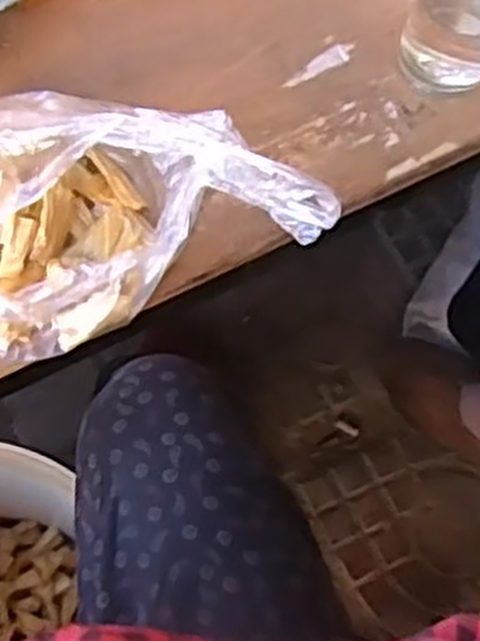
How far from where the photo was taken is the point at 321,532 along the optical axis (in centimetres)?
98.5

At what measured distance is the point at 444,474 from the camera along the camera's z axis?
3.316 feet

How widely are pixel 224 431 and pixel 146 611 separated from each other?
10.6 cm

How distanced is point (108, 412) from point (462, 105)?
0.34 meters

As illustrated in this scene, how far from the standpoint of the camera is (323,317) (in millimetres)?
1063

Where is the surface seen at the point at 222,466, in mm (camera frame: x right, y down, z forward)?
(-11, 80, 489)

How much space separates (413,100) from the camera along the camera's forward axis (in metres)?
0.64

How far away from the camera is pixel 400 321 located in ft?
3.58

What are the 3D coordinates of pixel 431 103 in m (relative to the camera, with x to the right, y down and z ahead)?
(0.136, -0.157, 0.645)

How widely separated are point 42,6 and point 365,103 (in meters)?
0.25

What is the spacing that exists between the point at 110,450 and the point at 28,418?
1.604ft

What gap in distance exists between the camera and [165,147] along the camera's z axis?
499mm

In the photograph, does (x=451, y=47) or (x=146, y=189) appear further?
(x=451, y=47)

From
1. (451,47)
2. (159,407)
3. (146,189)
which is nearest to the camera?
(159,407)

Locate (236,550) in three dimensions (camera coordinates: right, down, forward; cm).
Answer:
(-0.4, 12.0, 47.1)

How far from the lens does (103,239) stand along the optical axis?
550mm

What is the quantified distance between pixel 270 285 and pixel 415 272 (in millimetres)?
192

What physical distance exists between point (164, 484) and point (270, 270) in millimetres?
597

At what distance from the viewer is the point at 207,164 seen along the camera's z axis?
1.622 feet

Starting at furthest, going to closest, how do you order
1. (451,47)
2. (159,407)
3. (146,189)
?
(451,47) > (146,189) > (159,407)

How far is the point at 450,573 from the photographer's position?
3.218 feet
